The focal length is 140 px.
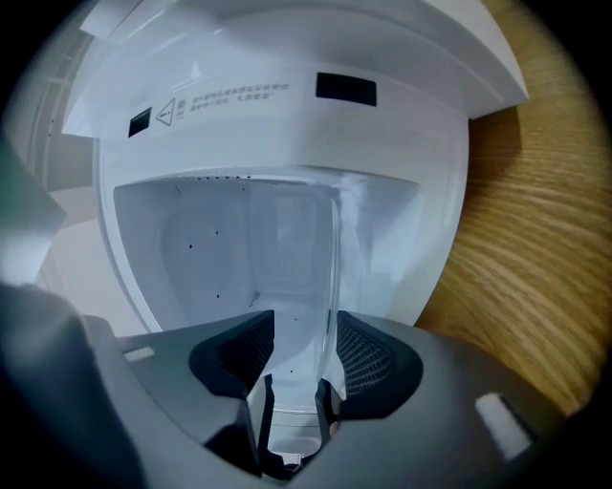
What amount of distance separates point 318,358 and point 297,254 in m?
0.213

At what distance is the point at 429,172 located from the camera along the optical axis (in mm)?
44

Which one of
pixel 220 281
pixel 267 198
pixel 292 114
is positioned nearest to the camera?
pixel 292 114

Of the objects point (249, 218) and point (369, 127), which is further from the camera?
point (249, 218)

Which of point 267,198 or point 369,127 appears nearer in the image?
point 369,127

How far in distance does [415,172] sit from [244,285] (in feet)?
1.166

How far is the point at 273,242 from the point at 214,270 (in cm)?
13.4

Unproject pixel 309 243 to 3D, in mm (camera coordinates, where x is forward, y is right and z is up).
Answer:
(311, 8, -2)

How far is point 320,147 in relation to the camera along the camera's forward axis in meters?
0.043

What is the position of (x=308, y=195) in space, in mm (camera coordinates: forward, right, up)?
(271, 5, 90)

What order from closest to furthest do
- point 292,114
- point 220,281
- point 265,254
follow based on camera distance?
1. point 292,114
2. point 220,281
3. point 265,254

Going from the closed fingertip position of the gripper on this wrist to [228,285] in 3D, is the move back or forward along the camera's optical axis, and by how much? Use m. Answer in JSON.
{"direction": "forward", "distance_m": 0.147}

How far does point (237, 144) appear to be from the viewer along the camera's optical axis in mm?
43

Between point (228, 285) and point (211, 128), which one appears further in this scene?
point (228, 285)

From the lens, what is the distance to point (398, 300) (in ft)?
0.215

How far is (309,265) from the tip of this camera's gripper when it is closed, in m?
0.224

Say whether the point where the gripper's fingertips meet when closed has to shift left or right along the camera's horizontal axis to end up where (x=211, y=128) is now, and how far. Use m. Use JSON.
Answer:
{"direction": "left", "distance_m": 0.028}

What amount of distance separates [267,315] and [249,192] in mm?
251

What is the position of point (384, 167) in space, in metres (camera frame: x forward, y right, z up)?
(0.045, 0.028, 0.027)

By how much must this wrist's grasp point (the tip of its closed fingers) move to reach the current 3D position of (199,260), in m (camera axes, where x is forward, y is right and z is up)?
(0.072, -0.145, 0.027)

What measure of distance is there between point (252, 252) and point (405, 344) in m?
0.322

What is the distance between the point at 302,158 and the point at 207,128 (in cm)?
3.9

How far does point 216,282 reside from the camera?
0.221m

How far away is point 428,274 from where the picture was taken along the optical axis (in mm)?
60

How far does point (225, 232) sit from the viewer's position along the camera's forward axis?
0.239m

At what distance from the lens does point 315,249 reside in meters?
0.313

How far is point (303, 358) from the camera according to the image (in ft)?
0.730
